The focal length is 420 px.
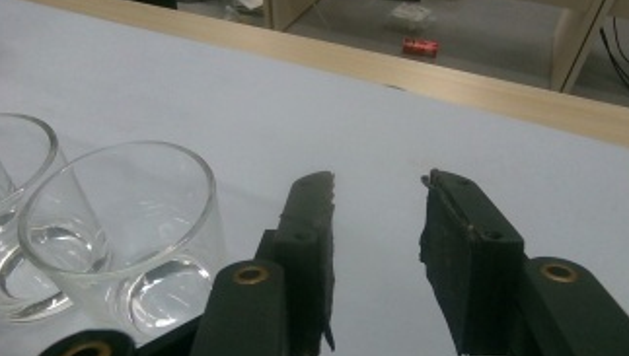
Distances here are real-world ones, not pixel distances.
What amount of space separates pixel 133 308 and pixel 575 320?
160 mm

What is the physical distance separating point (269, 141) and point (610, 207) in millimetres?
249

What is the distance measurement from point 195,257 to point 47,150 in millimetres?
99

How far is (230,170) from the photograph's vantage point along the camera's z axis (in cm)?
30.8

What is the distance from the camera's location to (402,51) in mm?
1788

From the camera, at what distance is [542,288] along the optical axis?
61 mm

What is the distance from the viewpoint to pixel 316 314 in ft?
0.262

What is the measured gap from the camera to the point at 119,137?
1.098ft

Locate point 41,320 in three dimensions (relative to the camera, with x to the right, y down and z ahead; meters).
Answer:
(-0.142, 0.074, 0.229)

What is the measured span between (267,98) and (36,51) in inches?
9.73

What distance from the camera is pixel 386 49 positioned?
1.798m

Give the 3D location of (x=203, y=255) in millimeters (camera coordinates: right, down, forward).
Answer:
(-45, 32, 176)

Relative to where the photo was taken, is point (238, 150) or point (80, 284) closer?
point (80, 284)

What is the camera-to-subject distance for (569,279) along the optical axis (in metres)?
0.063

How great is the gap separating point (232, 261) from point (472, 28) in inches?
80.16

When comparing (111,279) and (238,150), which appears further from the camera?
(238,150)

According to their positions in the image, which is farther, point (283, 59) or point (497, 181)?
point (283, 59)

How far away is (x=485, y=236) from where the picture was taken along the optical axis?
0.229 ft

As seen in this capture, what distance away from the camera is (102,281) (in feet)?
0.497

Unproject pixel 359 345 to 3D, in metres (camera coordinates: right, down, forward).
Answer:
(0.023, 0.086, 0.216)

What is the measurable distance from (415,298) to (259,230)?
103 millimetres

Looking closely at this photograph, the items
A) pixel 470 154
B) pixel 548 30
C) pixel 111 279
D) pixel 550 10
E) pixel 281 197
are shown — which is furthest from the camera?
pixel 550 10

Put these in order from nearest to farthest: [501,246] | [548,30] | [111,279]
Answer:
[501,246], [111,279], [548,30]
